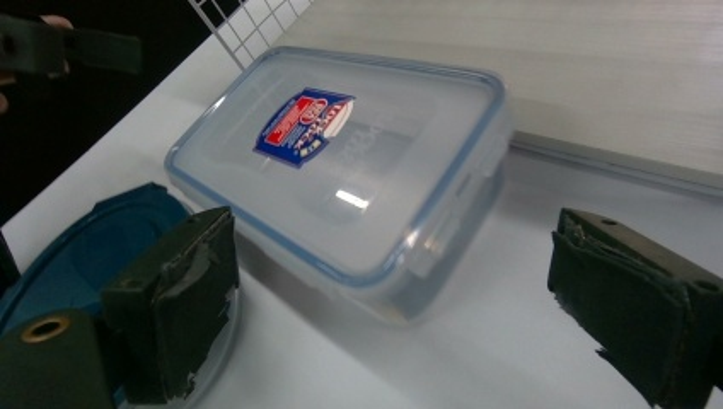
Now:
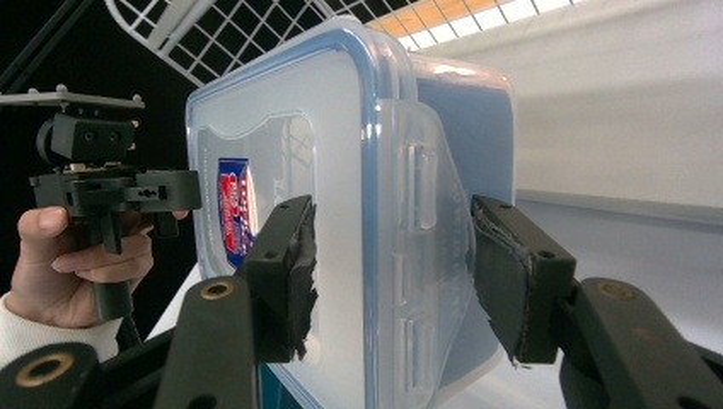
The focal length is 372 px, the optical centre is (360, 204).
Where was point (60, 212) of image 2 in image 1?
out of view
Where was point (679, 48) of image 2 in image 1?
[596, 31]
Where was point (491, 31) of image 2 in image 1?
out of view
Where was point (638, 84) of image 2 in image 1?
[562, 51]
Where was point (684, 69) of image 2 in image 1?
[596, 47]
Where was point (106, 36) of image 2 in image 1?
out of view
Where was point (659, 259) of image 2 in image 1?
[544, 186]
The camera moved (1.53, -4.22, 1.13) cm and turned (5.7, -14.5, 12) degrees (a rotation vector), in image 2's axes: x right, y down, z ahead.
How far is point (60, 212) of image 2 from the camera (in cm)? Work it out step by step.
In image 1: out of view, so can't triangulate
Depth ≈ 21.9 cm
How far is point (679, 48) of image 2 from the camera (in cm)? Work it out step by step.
In image 1: (596, 31)
Lens distortion: small
Corrected for the turn = (596, 31) rotated by (-5.7, 14.5, -12) degrees = (689, -18)
Disparity in y = -18 − 48 = -66 px
Pixels from centre = -18 − 204 = -222 px
Depth = (focal length × move down − pixels from centre × move ahead) ÷ disparity = (372 × (-4.22) − (-222) × 1.13) ÷ (-66) = (-1569.84 − (-250.86)) ÷ (-66) = -1318.98 ÷ (-66) = 20.0 cm
